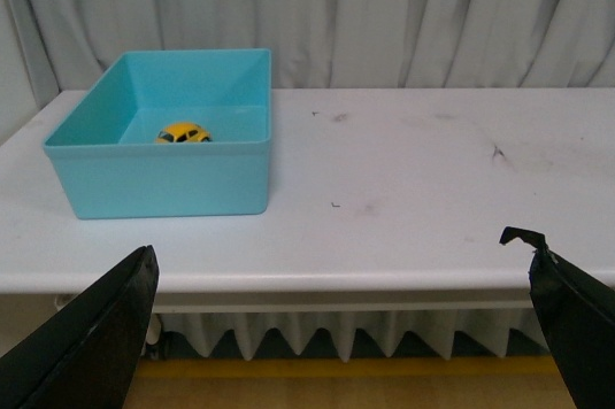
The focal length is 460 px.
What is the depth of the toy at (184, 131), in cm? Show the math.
Actual size ≈ 6.1 cm
Opposite edges: (160, 132), (207, 131)
Size in the image = √((207 - 160)² + (132 - 131)²) = 47 px
Distance = focal length · actual size / size in the image = 460 · 6.1 / 47 = 59.7 cm
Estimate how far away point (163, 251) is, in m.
0.468
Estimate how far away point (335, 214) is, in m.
0.526
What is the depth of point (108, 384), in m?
0.081
